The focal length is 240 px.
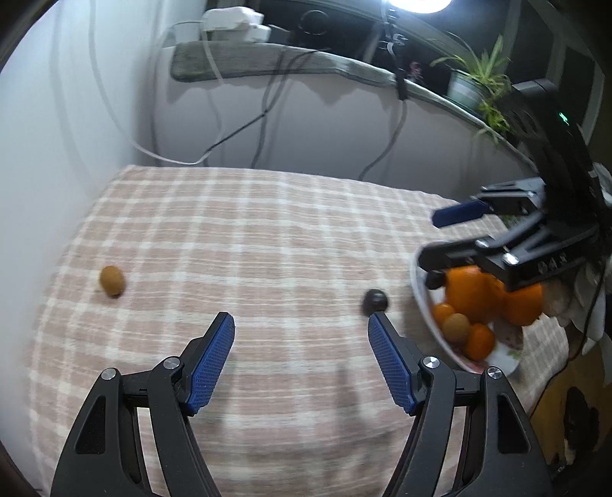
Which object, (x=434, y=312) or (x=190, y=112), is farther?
(x=190, y=112)

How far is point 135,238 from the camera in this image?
203 millimetres

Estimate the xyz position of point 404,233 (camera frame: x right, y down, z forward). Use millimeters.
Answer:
(142, -30, 301)

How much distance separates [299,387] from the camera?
0.149 meters

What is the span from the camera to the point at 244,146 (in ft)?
1.475

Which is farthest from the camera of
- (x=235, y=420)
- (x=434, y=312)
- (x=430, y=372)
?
(x=434, y=312)

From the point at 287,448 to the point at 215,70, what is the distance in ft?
1.702

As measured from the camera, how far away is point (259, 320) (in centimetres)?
18.0

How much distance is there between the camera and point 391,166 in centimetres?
52.3

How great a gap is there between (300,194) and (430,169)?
44.1 cm

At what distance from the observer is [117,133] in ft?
0.818

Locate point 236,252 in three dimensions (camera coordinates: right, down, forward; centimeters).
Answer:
(-6.3, -0.2, 22.2)

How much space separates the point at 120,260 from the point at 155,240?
4.4 cm

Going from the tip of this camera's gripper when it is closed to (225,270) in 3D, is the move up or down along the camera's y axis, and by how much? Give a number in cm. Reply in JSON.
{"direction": "up", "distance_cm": 2.1}

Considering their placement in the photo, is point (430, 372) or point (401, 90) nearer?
point (430, 372)

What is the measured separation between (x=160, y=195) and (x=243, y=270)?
0.160m

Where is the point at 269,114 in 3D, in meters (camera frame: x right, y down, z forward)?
(-0.063, -0.278, 0.404)

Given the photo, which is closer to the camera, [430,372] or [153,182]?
[430,372]

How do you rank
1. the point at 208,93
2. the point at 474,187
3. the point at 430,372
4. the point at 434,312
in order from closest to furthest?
the point at 430,372 < the point at 434,312 < the point at 208,93 < the point at 474,187

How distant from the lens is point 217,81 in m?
0.331

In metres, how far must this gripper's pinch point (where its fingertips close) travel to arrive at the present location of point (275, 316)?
0.061

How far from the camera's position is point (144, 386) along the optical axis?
62 mm

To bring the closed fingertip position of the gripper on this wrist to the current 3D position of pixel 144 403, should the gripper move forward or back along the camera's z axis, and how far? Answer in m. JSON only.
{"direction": "back", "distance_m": 0.072}

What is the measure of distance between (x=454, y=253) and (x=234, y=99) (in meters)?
0.444

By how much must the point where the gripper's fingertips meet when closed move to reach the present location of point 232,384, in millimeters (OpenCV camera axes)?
(-47, 55, 10)

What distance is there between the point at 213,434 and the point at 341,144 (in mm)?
527
